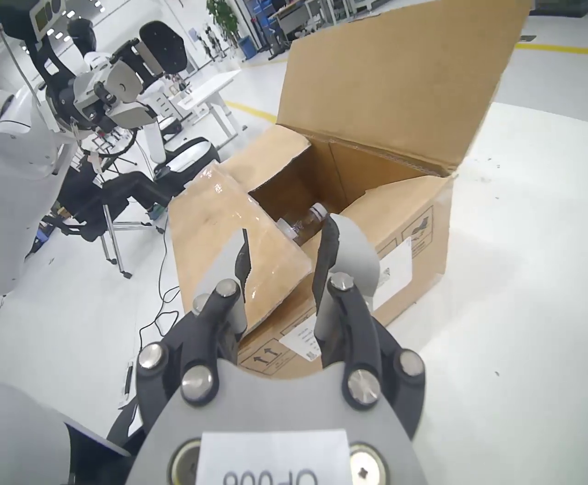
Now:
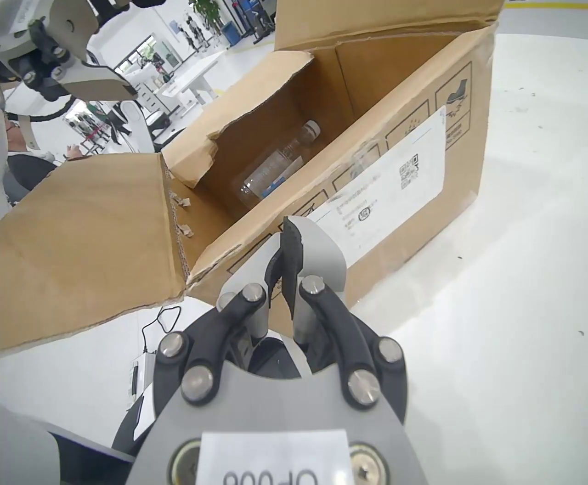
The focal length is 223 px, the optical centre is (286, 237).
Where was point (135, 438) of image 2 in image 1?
[129, 434]
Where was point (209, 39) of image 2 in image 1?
[225, 50]
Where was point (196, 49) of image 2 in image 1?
[213, 58]
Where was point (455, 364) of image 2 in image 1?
hidden
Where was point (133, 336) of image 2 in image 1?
[130, 336]
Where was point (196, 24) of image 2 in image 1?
[215, 34]
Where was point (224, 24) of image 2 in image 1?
[241, 37]
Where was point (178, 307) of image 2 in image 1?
[176, 312]
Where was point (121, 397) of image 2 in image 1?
[113, 395]
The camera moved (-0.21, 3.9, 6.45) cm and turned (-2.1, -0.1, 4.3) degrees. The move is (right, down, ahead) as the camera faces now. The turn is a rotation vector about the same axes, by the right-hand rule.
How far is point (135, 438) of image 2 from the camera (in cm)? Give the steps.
Same point in image 1: (129, 434)
Lens distortion: too large to triangulate
Depth by eye ~ 56.6 cm
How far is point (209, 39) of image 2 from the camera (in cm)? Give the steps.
Same point in image 1: (225, 50)
Lens distortion: too large to triangulate
Depth by eye ~ 498.0 cm
